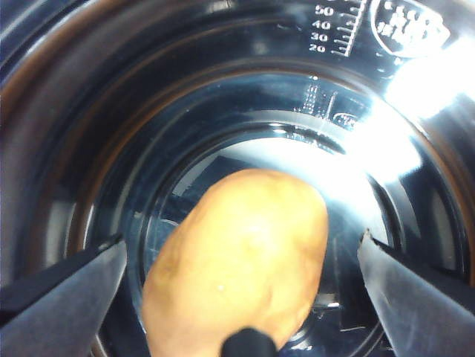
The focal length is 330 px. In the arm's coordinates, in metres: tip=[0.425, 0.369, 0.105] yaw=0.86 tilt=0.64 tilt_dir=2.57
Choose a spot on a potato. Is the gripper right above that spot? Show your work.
Potato: at (237, 260)
Spot straight below the gripper: (243, 242)
Gap right in the picture ≈ 0.001 m
Gap up in the picture ≈ -0.007 m
Picture right, in the arm's axes = (cos(yaw), sin(yaw)) = (cos(0.86), sin(0.86)) = (0.652, 0.758)
Picture up, in the arm's axes = (-sin(yaw), cos(yaw)) = (-0.758, 0.652)
Move = gap right × picture right + gap up × picture up = 0.001 × (0.652, 0.758) + (-0.007) × (-0.758, 0.652) = (0.006, -0.004) m
Goal = tip + move = (0.425, 0.369) + (0.006, -0.004) = (0.431, 0.365) m
Length of the move = √(0.006² + (-0.004)²) = 0.007 m
Lined up (within 0.02 m)? 0.007 < 0.02, so yes
